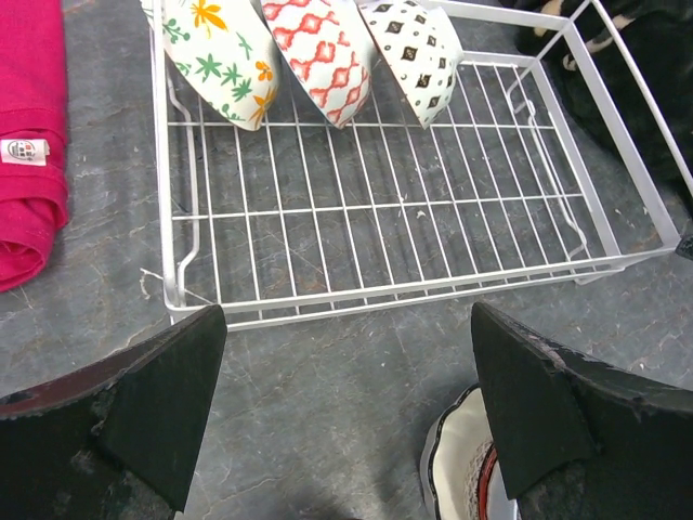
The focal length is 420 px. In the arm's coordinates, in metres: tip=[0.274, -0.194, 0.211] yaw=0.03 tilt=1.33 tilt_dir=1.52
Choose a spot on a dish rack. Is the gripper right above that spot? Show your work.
Dish rack: pixel (299, 219)
Spot straight below the gripper: (276, 390)
Offset right in the picture ≈ 0.009 m
Offset up in the picture ≈ 0.148 m
Picture right, in the arm's axes = (cos(yaw), sin(yaw)) = (cos(0.03), sin(0.03)) = (1.000, 0.030)
Picture up, in the arm's axes = (-sin(yaw), cos(yaw)) = (-0.030, 1.000)
Move = offset right × picture right + offset up × picture up = 0.009 × (1.000, 0.030) + 0.148 × (-0.030, 1.000) = (0.005, 0.148) m
Goal = tip + move = (0.274, -0.194) + (0.005, 0.148) = (0.279, -0.046) m
Distance to move = √(0.005² + 0.148²) = 0.148 m
Lined up (within 0.02 m)? 0.148 ≥ 0.02, so no
